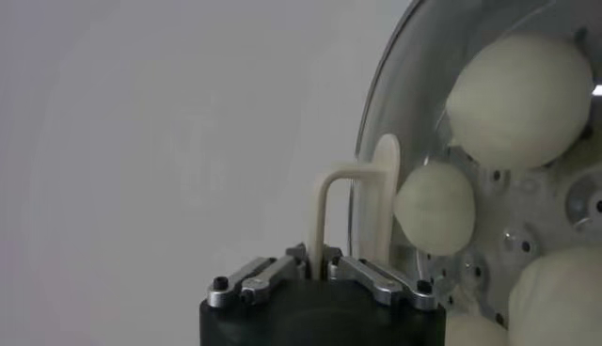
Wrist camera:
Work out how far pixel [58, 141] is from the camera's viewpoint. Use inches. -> 17.4 in
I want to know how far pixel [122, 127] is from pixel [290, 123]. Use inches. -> 9.5 in
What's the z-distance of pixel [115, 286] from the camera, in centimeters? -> 49.4 cm
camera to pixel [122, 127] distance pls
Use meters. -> 0.443 m
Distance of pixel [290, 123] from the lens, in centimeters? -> 46.5 cm
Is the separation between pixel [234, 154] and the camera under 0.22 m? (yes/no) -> no
